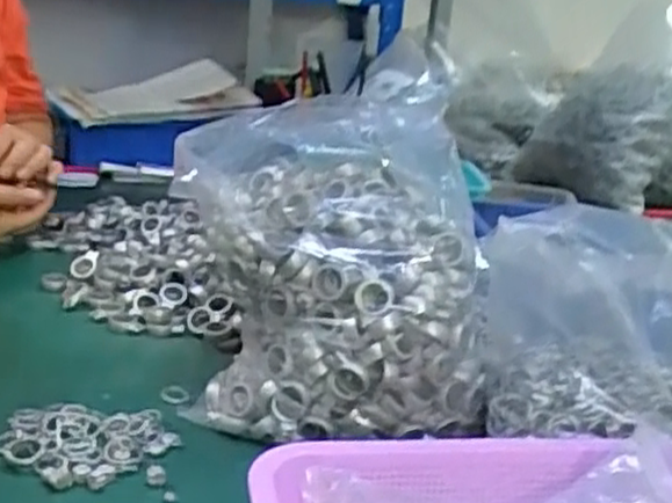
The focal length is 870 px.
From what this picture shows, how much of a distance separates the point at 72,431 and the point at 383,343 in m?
0.226

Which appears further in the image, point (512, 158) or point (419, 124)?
point (512, 158)

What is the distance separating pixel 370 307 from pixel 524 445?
0.138 metres

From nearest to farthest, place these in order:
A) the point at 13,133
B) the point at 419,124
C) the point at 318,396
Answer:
the point at 318,396, the point at 419,124, the point at 13,133

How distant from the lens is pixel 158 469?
0.574 m

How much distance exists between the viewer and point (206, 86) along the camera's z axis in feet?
4.612

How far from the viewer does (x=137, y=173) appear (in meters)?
1.343

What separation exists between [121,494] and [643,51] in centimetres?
116.7

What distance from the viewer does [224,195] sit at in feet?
2.118

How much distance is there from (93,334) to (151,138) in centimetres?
58.0

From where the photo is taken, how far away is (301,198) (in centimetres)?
61.7

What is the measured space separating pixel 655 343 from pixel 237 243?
1.013 feet

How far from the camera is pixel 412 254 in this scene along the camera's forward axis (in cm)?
60.8

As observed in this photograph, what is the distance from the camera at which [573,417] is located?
588 mm

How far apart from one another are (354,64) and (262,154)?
220.0 centimetres

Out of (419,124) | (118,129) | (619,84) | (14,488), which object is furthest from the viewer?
(619,84)

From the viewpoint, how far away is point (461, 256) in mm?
625

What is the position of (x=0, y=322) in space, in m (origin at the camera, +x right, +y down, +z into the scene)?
(-0.289, 0.062, 0.751)

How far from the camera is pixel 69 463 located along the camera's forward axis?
1.877 ft

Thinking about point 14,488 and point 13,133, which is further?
point 13,133

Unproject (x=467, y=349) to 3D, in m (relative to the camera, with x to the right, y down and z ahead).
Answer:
(0.093, 0.069, 0.615)

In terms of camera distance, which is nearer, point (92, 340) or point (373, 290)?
point (373, 290)

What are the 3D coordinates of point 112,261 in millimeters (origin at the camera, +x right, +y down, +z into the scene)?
(-225, 10, 875)
